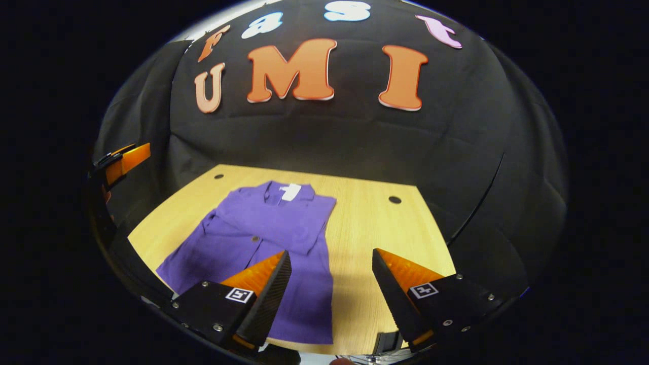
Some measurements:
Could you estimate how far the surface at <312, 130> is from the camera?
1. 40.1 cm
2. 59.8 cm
2
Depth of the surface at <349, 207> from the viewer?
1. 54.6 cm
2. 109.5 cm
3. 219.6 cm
1
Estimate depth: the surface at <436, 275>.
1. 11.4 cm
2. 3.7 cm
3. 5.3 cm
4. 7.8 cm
4
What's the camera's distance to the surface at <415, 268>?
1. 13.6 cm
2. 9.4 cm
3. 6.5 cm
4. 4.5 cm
2
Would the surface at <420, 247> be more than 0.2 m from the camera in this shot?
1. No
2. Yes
2
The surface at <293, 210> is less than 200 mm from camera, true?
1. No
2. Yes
1
